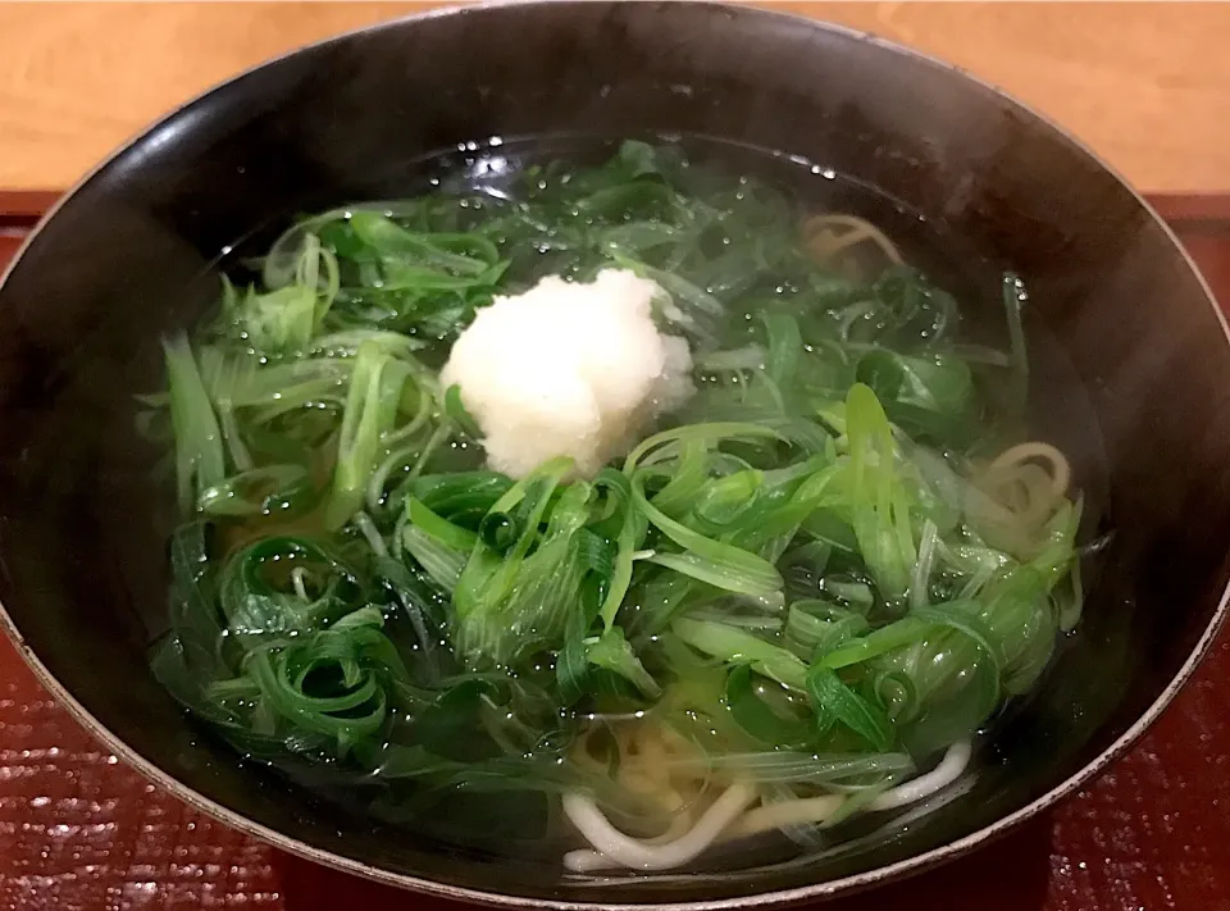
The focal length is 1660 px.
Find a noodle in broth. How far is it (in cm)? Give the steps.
Position in the image: (634, 572)
Edges: (186, 508), (1076, 552)
Span in pixels = √((1076 − 186)² + (552 − 508)²) = 891 px
Actual span ≈ 14.5 cm
Distance = focal length × actual span / span in pixels = 1660 × 14.5 / 891 = 27.0 cm
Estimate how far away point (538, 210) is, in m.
0.34
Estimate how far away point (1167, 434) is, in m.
0.28
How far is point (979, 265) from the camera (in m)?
0.33
